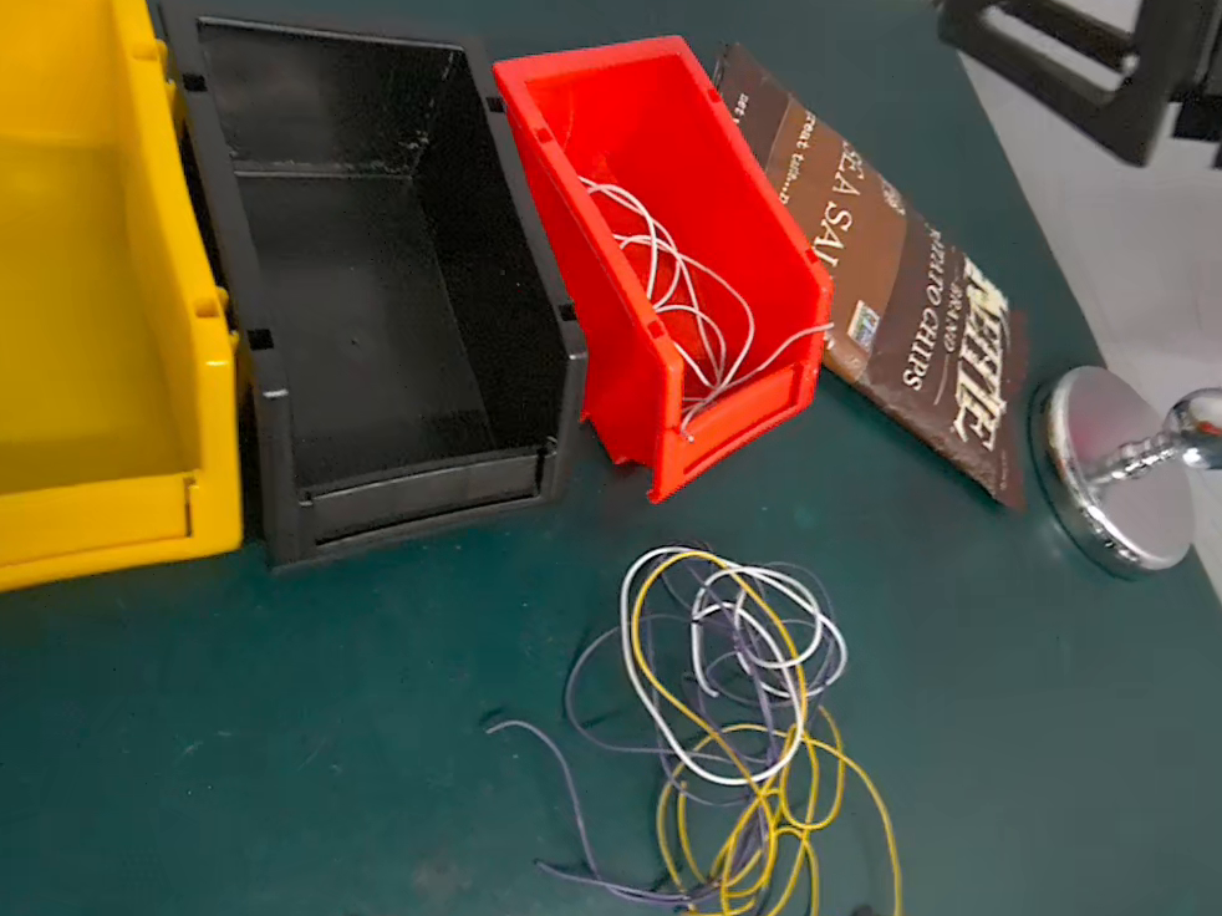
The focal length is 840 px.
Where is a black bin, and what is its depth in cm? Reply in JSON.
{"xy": [376, 242], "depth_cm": 37.4}
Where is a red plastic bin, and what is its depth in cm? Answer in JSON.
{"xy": [616, 111], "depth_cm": 41.8}
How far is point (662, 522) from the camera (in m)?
0.404
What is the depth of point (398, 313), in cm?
36.9
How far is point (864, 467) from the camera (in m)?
0.488
